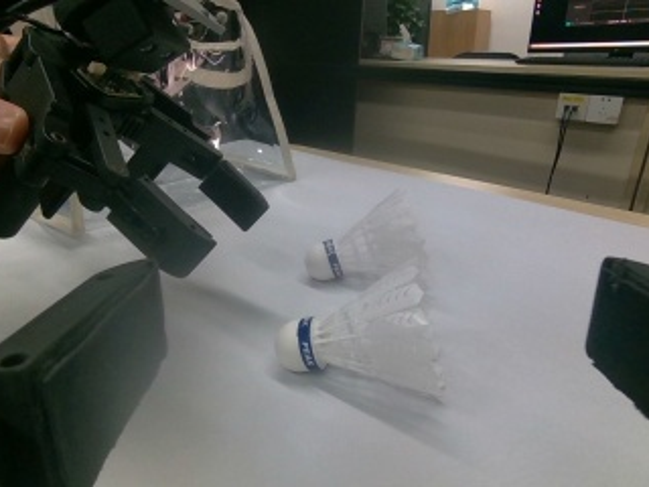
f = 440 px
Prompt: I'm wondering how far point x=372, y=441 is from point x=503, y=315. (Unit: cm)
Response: Approx. 12 centimetres

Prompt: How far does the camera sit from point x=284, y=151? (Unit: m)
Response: Approx. 0.51 metres

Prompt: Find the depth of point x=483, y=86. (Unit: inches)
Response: Approx. 48 inches

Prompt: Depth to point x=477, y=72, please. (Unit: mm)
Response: Approx. 1220 millimetres

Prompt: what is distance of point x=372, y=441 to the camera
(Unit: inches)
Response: Approx. 7 inches

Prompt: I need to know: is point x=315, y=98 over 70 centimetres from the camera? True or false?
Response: True

